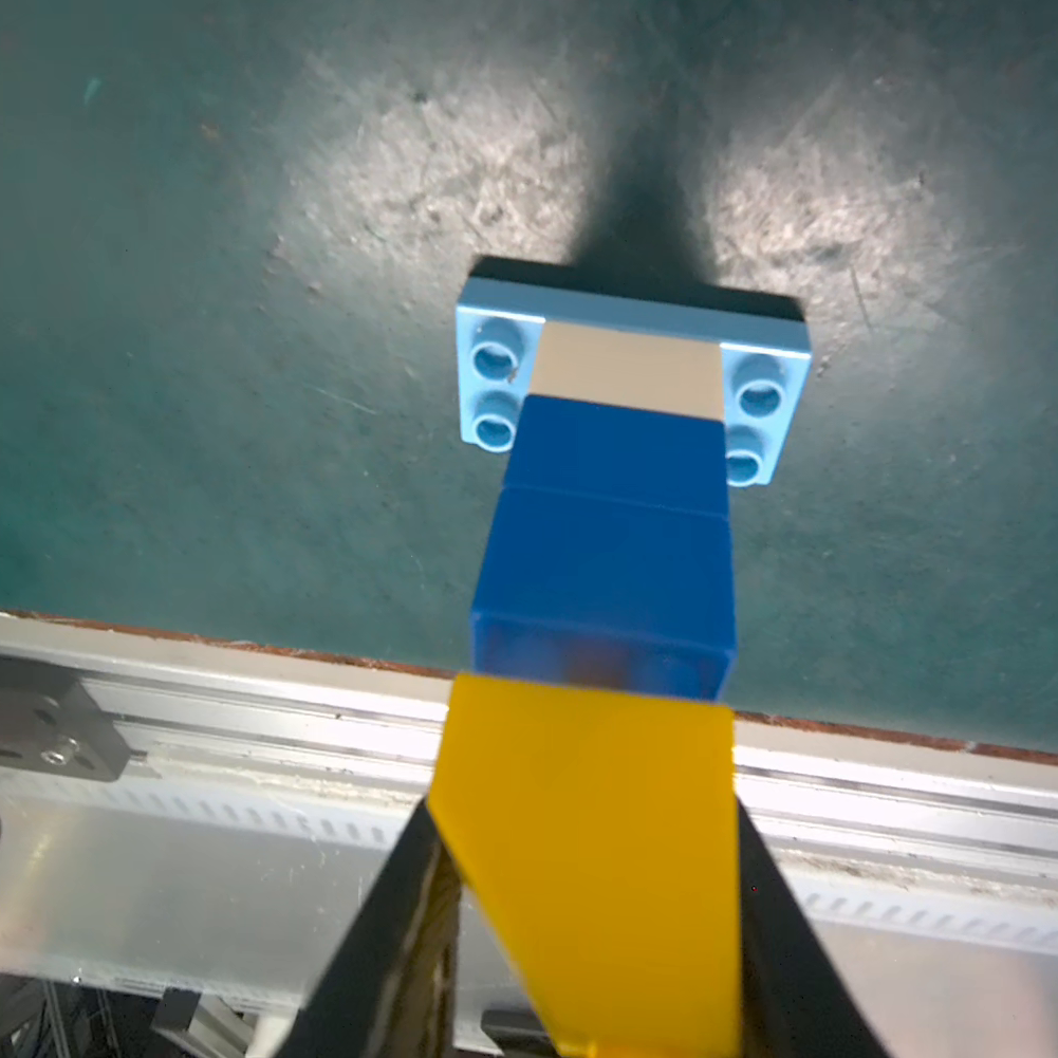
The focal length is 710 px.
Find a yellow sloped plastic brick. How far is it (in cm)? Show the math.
Position in the image: (582, 785)
Edge pixels: (462, 871), (737, 871)
Apparent size = 737 - 462 = 275 px
Actual size ≈ 2.6 cm
Depth = focal length * actual size / apparent size = 710 * 2.6 / 275 = 6.7 cm
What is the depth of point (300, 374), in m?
0.153
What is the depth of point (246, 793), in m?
0.297
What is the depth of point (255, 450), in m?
0.170
